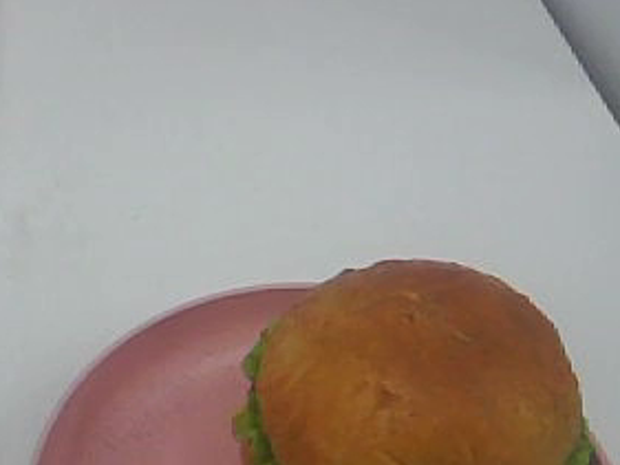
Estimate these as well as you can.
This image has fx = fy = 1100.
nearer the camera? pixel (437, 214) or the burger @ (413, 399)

The burger @ (413, 399)

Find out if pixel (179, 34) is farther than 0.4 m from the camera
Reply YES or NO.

YES

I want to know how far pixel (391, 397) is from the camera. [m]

0.322 m

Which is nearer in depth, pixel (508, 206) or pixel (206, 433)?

Pixel (206, 433)

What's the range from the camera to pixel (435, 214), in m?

0.512 m

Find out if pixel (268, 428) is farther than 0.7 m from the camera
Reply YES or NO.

NO

